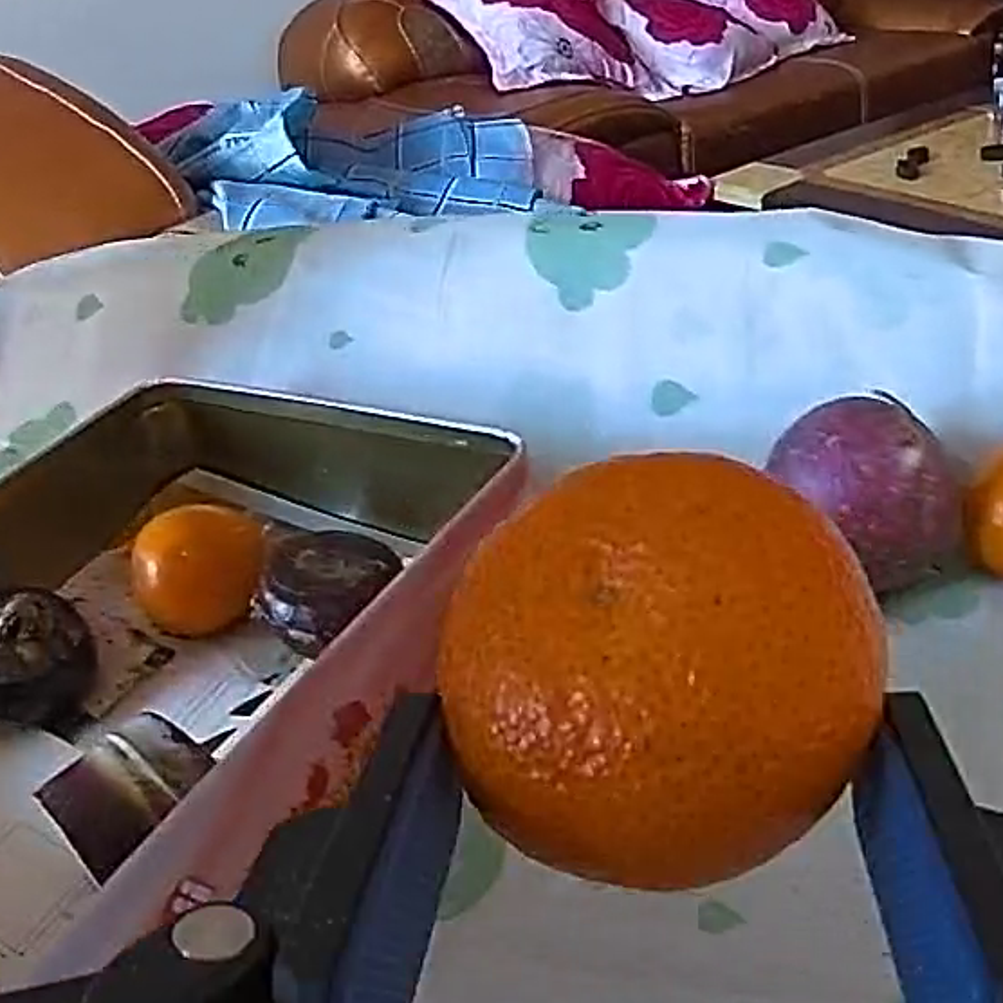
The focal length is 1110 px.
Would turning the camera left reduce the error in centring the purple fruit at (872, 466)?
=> No
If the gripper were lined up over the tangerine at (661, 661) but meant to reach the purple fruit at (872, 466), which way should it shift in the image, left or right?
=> Right
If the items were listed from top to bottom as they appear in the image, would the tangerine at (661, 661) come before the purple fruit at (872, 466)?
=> No
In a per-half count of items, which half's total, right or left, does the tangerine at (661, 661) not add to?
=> Left
